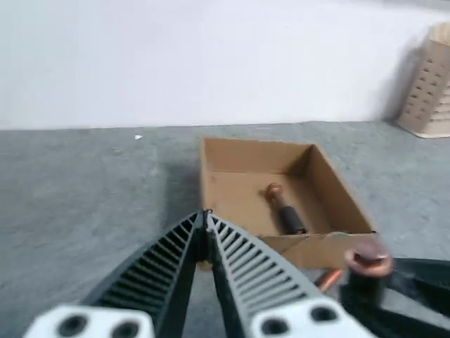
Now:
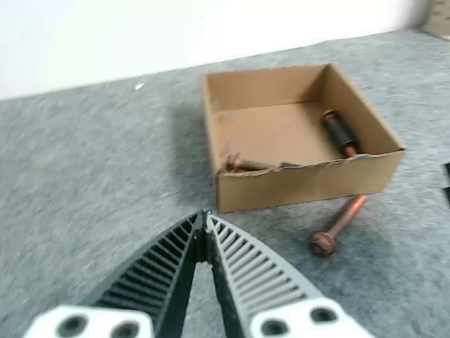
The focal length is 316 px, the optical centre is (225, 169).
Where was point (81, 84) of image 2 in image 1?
[82, 127]
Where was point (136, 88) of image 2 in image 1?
[135, 138]
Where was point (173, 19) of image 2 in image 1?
[180, 83]
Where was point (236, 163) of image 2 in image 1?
hidden
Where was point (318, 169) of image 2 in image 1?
[299, 240]
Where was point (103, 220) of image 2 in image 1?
[87, 263]
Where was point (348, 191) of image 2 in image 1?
[325, 263]
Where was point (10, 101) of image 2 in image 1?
[10, 133]
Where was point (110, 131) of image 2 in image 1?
[105, 176]
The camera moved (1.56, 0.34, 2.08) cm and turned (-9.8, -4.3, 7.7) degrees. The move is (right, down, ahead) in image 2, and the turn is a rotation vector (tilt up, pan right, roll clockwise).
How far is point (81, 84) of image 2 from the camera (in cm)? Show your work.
Match in image 1: (82, 127)
Lens distortion: small
Without the rotation = (82, 127) rotated by (9.8, 4.3, -7.7) degrees = (98, 91)
Shift in x = 98 - 81 = 17 px
Pixels from centre = 98 - 225 = -127 px
Depth = (focal length * move right - pixels from centre * move ahead) / shift = (316 * 1.56 - (-127) * 2.08) / 17 = (492.96 - (-264.16)) / 17 = 757.12 / 17 = 44.5 cm
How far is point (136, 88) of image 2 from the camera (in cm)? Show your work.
Match in image 1: (135, 138)
Lens distortion: small
Without the rotation = (135, 138) rotated by (9.8, 4.3, -7.7) degrees = (151, 94)
Shift in x = 151 - 136 = 15 px
Pixels from centre = 151 - 225 = -74 px
Depth = (focal length * move right - pixels from centre * move ahead) / shift = (316 * 1.56 - (-74) * 2.08) / 15 = (492.96 - (-153.92)) / 15 = 646.88 / 15 = 43.1 cm
